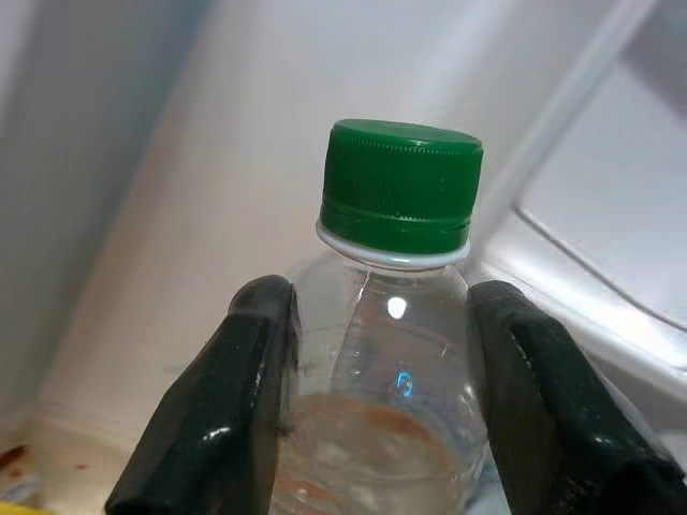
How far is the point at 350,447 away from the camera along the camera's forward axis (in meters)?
0.094

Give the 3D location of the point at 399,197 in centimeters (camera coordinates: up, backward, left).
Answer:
(1.0, -7.2, -0.9)

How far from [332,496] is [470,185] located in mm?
78

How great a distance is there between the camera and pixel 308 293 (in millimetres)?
92

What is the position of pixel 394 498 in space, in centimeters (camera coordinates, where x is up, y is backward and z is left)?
(-5.6, -10.1, -1.1)

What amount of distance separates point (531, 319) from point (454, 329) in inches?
0.68

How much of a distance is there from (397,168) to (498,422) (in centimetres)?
4.9

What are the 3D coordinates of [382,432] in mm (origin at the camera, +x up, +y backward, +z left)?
(-37, -92, -7)

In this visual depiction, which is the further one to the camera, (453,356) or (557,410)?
(453,356)

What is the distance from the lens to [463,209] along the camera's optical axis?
0.255 feet

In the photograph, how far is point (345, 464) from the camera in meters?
0.097

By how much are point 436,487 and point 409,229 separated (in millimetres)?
62

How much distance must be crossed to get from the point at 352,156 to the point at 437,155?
0.014m

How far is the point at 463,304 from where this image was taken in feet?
0.298

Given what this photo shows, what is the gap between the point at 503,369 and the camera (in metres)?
0.075

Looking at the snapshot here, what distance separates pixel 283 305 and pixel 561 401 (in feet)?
0.167

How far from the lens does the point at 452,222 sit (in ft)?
0.254

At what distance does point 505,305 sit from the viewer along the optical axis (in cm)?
8.2

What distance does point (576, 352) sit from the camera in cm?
6.7
